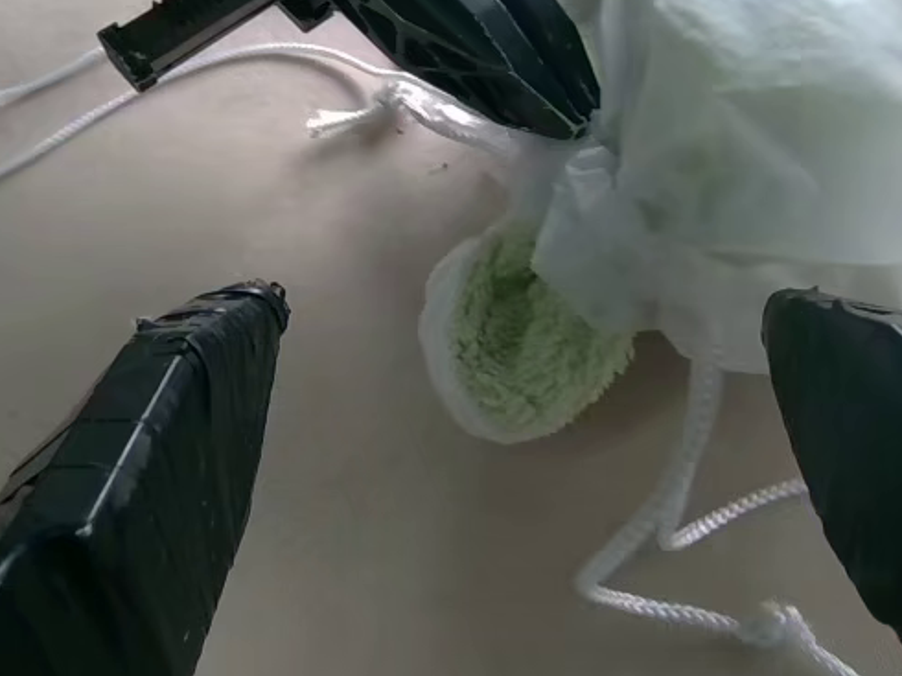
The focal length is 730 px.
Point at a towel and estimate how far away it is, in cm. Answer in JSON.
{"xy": [520, 338], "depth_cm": 13.8}
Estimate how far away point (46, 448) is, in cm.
6.8
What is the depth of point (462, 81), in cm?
15.5
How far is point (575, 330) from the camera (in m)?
0.133
